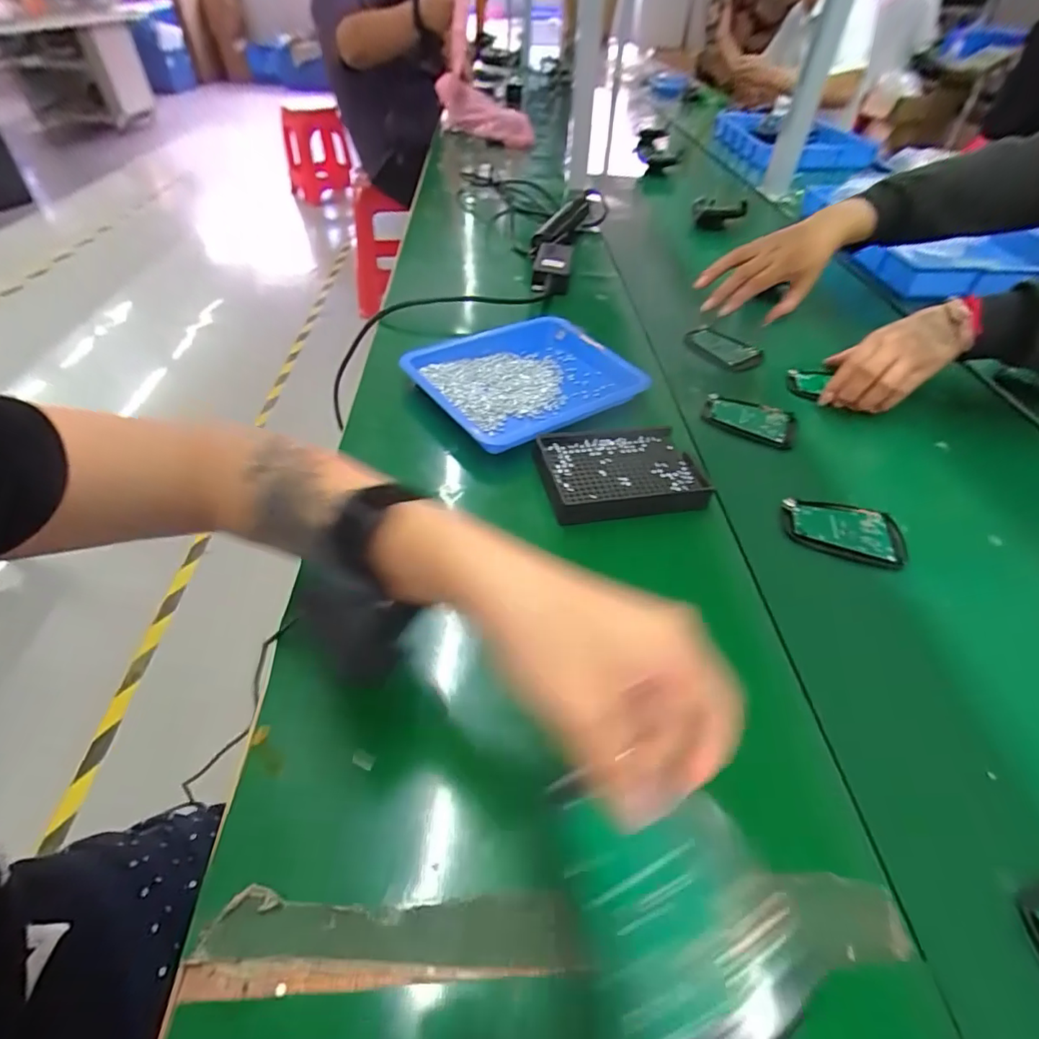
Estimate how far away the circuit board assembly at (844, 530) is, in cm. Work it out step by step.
Endpoints: (781, 517), (905, 545)
Real size ≈ 11.0 cm
Apparent size = √((905 - 781)² + (545 - 517)²) = 127 px
Focal length ≈ 520 px
Depth = focal length · real size / apparent size = 520 · 11.0 / 127 = 45.0 cm
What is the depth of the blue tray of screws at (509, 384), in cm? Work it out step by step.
Endpoints: (400, 361), (649, 384)
Real size ≈ 26.5 cm
Apparent size = √((649 - 400)² + (384 - 361)²) = 250 px
Depth = focal length · real size / apparent size = 520 · 26.5 / 250 = 55.1 cm
